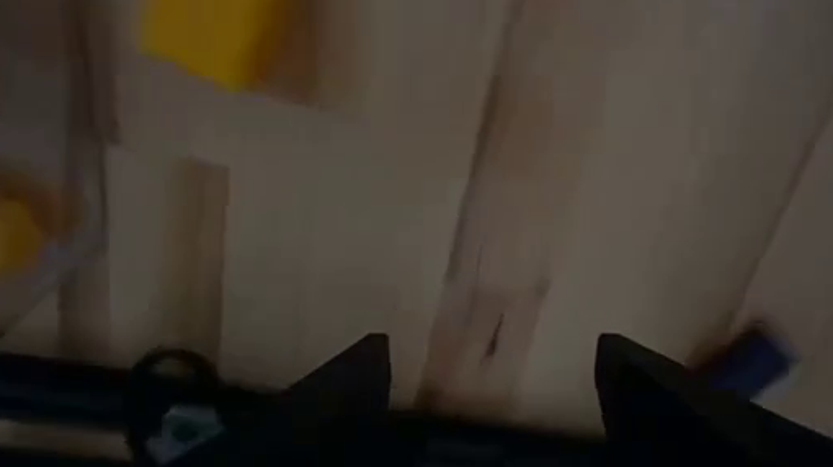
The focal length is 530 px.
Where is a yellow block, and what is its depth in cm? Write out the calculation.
Location: (218, 10)
Edge pixels: (144, 30), (285, 30)
Size in pixels = 285 - 144 = 141 px
Real size ≈ 4.5 cm
Depth = focal length * real size / size in pixels = 530 * 4.5 / 141 = 16.9 cm
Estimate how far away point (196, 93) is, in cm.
19.7
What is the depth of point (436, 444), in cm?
24.7
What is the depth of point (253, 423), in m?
0.068
